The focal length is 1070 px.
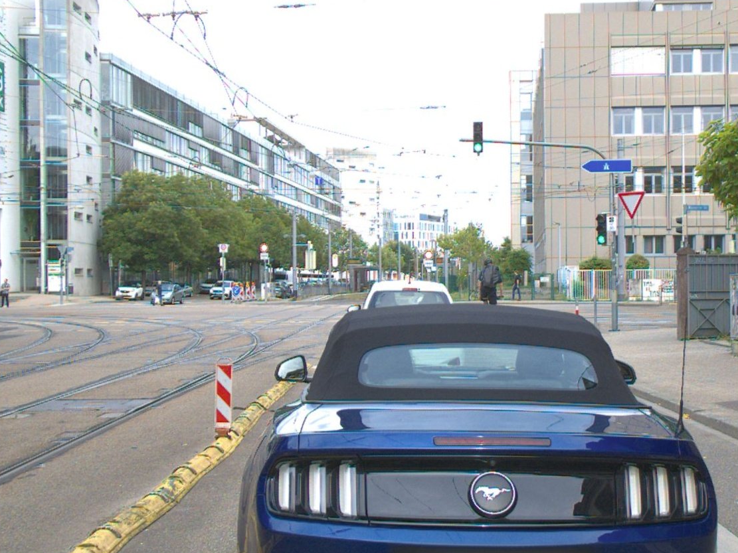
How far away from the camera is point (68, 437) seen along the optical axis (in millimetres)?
10637

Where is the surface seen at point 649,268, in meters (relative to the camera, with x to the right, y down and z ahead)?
(18.14, -0.48, 68.42)

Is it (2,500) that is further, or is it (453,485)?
(2,500)

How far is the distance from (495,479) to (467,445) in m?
0.15

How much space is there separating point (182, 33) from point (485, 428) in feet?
49.4

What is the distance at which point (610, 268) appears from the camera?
239 ft

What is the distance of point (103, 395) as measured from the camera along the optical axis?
47.7ft

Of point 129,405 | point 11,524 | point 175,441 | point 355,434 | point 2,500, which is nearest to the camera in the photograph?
point 355,434

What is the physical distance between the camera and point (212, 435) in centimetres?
1057

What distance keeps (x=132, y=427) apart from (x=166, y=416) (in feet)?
3.24

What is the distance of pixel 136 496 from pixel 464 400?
422 centimetres

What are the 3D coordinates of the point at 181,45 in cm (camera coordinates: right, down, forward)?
(-318, -375, 1853)

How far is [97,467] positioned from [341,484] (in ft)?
18.5

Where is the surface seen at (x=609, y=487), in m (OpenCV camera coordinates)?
(0.81, 0.68, 3.55)

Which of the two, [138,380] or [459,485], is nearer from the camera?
[459,485]

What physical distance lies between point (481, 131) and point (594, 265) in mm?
45689

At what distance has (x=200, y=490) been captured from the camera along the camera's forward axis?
26.1 ft

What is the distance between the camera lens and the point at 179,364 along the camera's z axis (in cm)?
1988

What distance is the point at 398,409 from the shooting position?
4009 millimetres

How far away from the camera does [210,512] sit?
7.20m

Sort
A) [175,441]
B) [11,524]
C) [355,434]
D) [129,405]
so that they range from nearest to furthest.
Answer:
[355,434] < [11,524] < [175,441] < [129,405]

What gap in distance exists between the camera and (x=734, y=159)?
25.6 meters

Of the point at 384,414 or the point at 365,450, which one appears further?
the point at 384,414
